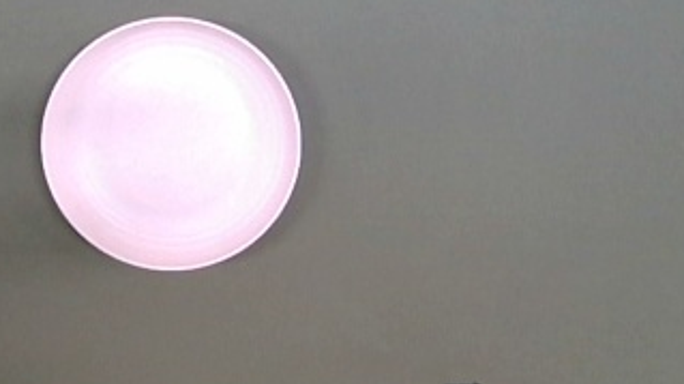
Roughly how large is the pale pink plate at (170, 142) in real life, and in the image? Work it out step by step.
Actual size ≈ 19.7 cm
Edge pixels: (41, 143), (299, 143)
Size in pixels = 299 - 41 = 258 px
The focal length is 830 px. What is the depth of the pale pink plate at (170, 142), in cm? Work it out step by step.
Distance = focal length × actual size / size in pixels = 830 × 19.7 / 258 = 63.4 cm
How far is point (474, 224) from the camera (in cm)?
67.9
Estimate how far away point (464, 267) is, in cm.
68.4
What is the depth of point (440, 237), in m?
0.679
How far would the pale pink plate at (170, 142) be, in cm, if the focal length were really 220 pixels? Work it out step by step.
Distance = focal length × actual size / size in pixels = 220 × 19.7 / 258 = 16.8 cm
